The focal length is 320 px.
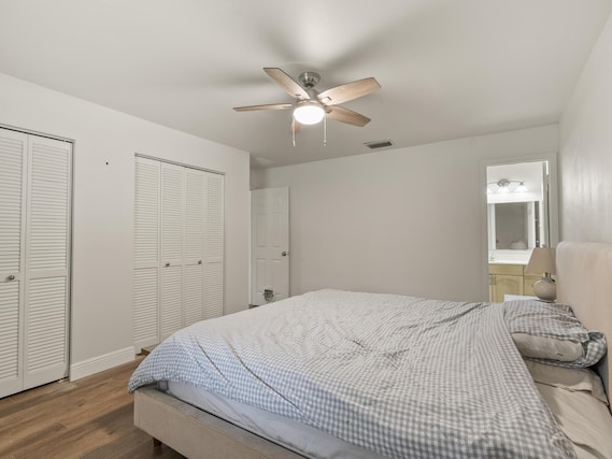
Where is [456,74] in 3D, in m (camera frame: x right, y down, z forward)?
(1.09, -1.12, 2.30)

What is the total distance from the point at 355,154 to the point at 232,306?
2.64 m

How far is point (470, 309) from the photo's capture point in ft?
7.68

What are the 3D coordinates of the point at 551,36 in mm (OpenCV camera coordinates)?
(1427, -1125, 1835)

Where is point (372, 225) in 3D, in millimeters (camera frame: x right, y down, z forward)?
(915, -60, 4353)

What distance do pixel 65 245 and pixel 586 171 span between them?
3.93 m

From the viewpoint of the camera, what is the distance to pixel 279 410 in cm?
130

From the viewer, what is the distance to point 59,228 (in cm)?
266

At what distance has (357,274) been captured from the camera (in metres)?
4.43

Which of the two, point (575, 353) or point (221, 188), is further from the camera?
point (221, 188)

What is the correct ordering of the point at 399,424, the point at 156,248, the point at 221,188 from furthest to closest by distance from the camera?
the point at 221,188
the point at 156,248
the point at 399,424

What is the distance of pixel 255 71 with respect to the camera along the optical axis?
227 centimetres

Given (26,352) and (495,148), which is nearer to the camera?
(26,352)

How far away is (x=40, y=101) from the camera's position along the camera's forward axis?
253cm

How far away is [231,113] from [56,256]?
191 centimetres

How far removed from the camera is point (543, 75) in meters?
2.29

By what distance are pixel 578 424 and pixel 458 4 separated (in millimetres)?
1891

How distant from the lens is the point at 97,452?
1772 millimetres

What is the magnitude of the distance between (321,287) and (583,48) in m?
3.75

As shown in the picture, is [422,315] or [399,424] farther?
[422,315]

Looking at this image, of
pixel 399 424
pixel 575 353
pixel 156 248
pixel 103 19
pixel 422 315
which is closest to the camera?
pixel 399 424

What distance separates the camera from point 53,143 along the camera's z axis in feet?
8.68

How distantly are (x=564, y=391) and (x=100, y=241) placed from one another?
11.0 ft
